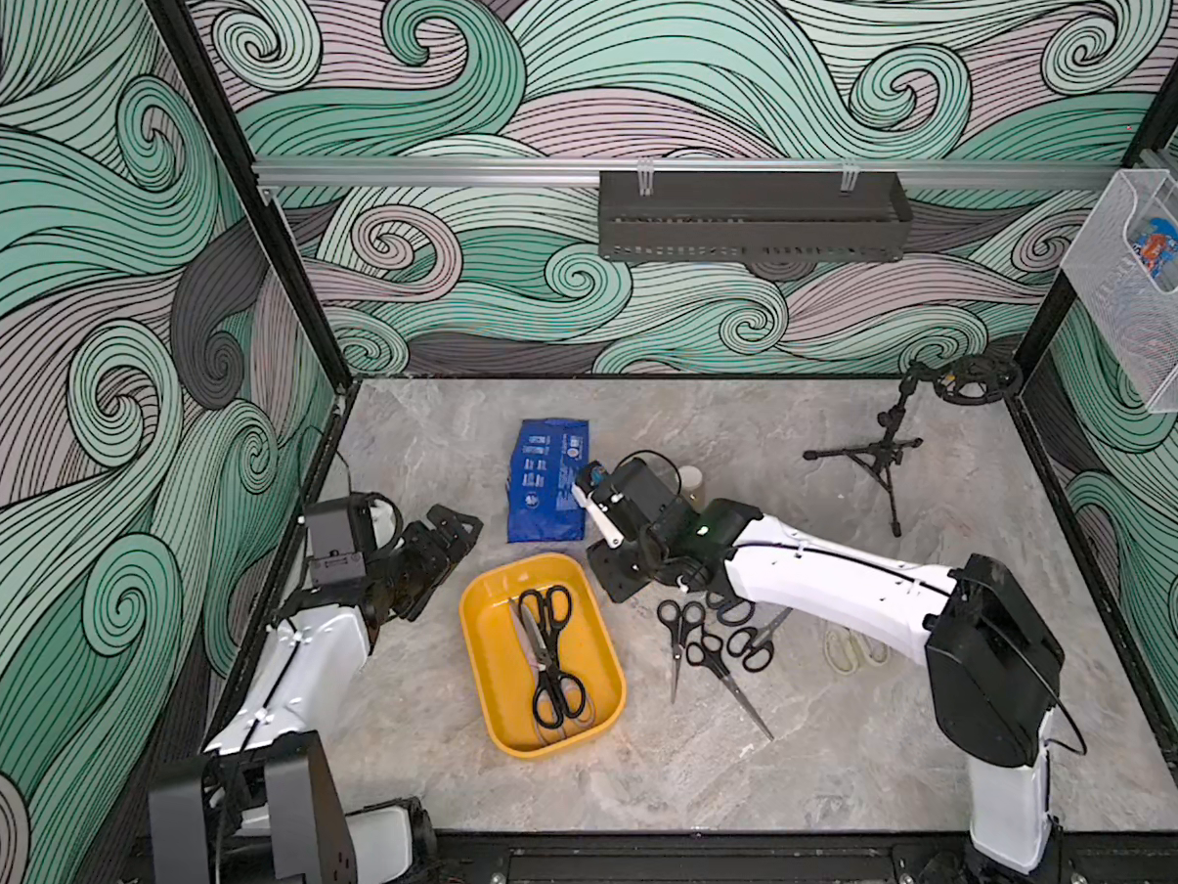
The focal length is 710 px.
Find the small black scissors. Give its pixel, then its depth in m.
(756, 646), 0.923 m
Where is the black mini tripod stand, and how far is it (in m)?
(992, 381), 0.835 m
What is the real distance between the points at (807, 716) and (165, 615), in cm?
77.0
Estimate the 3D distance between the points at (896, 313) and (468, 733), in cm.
90.8
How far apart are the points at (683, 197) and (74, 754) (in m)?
0.930
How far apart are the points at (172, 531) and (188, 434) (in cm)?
11.8
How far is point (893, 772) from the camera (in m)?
0.823
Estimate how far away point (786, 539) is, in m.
0.596
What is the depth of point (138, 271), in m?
0.787
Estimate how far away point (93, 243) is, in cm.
72.5
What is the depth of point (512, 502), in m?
1.049
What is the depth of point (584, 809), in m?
0.803
